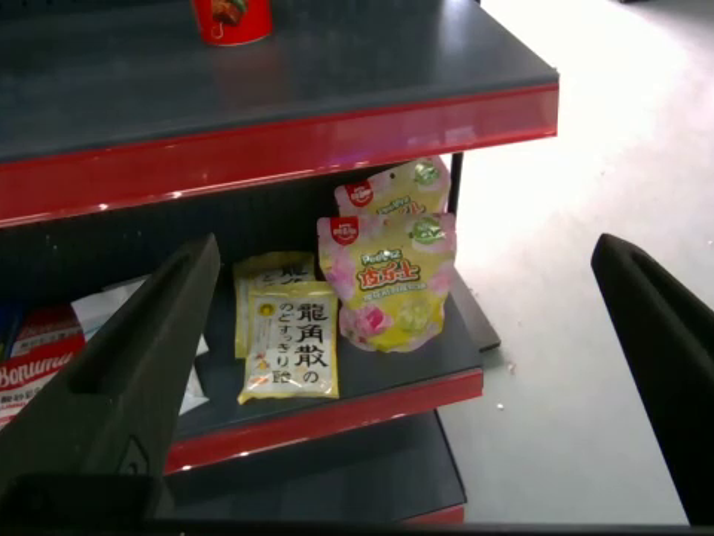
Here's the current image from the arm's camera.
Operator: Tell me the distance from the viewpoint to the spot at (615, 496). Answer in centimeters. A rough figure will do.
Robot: 110 cm
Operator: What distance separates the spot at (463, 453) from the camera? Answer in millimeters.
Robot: 1174 mm
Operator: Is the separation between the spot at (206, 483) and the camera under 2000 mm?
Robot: yes
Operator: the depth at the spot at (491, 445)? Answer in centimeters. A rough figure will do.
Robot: 119 cm
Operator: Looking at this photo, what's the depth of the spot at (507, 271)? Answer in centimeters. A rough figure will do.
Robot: 158 cm
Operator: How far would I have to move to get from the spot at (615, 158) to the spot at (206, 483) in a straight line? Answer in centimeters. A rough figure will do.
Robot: 185 cm
